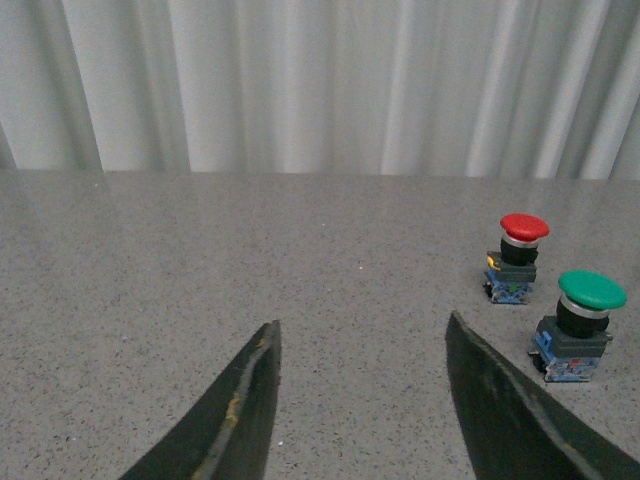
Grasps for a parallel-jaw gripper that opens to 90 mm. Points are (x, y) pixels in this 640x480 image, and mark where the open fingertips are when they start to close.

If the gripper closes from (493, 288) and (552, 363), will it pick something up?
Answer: No

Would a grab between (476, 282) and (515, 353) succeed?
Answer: No

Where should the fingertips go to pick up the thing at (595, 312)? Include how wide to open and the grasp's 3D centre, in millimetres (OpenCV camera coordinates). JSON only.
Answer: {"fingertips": [[532, 302], [632, 340]], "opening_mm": 61, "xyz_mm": [178, 51, 272]}

